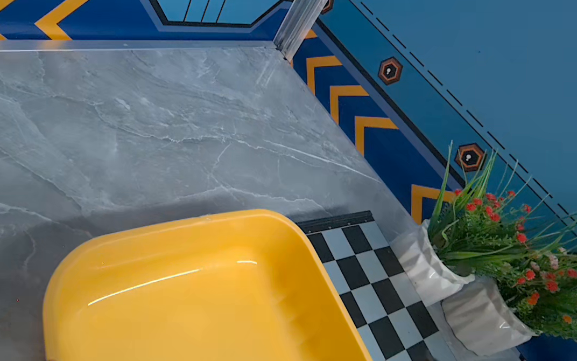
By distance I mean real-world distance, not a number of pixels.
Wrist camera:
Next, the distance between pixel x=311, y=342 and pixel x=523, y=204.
I get 17.1 inches.
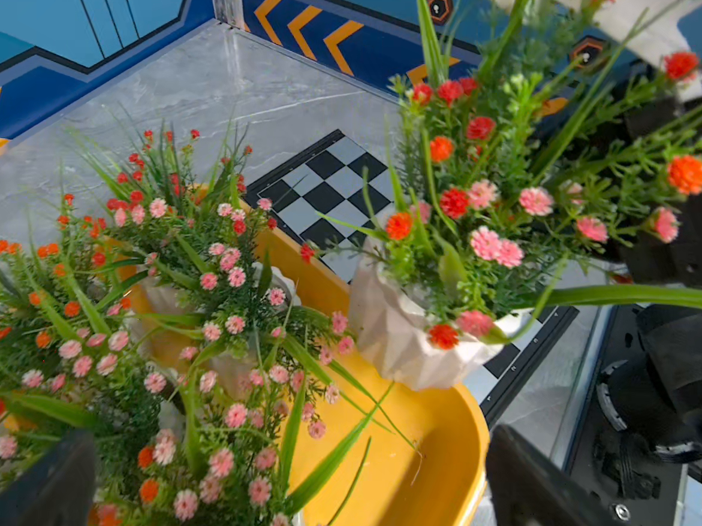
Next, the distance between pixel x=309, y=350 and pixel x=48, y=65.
I get 23.4 inches.
